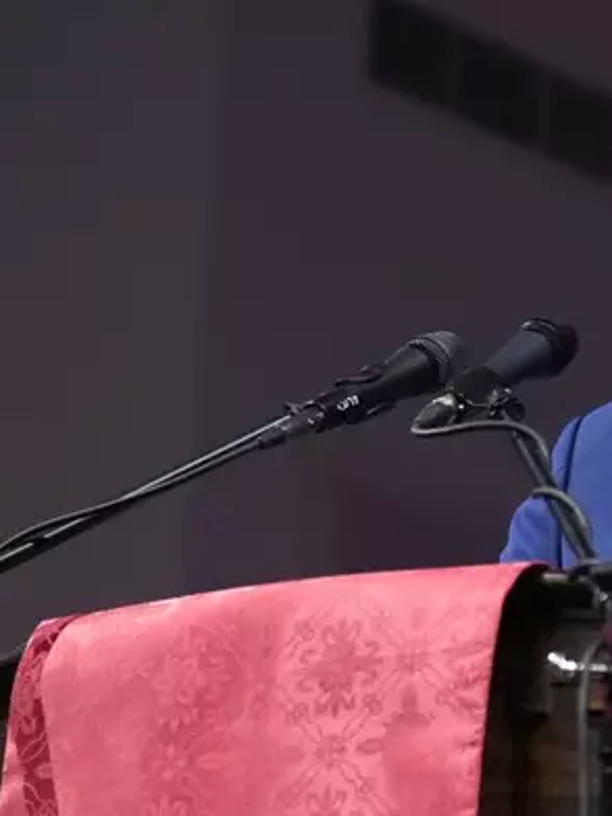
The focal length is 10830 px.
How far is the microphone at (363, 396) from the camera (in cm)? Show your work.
Opposite edges: (262, 445), (463, 344)
True size across the view ≈ 16.2 cm
Apparent size = √((463 − 262)² + (445 − 344)²) = 225 px
Depth = focal length × true size ÷ apparent size = 10830 × 16.2 ÷ 225 = 779.8 cm
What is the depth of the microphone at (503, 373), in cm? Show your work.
Opposite edges: (427, 430), (560, 322)
True size across the view ≈ 12.1 cm
Apparent size = √((560 − 427)² + (430 − 322)²) = 171 px
Depth = focal length × true size ÷ apparent size = 10830 × 12.1 ÷ 171 = 766.3 cm
